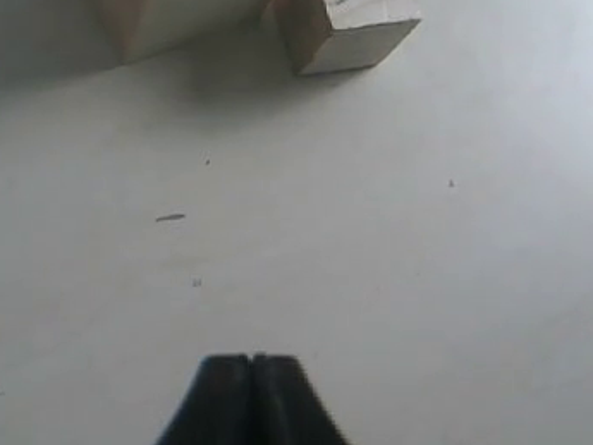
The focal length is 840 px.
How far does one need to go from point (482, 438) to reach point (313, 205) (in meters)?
0.13

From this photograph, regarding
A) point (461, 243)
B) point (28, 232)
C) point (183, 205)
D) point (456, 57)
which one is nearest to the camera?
point (28, 232)

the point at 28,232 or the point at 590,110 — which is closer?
the point at 28,232

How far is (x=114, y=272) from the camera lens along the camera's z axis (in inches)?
14.28

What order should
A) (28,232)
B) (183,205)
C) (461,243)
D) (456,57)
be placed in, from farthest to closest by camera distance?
(456,57) → (461,243) → (183,205) → (28,232)

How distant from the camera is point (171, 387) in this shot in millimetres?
357

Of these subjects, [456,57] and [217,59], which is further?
[456,57]

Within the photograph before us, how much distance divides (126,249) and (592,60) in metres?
0.29

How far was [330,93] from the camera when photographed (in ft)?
1.41

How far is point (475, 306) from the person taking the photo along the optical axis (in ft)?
1.38

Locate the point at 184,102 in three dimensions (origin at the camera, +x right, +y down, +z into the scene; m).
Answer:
(-0.053, -0.057, 0.399)

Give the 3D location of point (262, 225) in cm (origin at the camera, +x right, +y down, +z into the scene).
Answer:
(-1.6, 0.2, 39.4)

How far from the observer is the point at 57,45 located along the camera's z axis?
0.39 meters

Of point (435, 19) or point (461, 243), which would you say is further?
point (435, 19)

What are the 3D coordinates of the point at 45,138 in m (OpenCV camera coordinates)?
(-0.112, -0.037, 0.370)

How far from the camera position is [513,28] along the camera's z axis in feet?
1.58

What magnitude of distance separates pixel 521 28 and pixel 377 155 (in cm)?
12.9

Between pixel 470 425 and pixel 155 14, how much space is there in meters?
0.23

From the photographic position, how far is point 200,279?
37.6 centimetres

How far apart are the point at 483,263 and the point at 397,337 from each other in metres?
0.06

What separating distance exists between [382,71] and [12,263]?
0.21 m

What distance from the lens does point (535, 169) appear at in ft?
1.50

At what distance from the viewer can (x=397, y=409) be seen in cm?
39.0
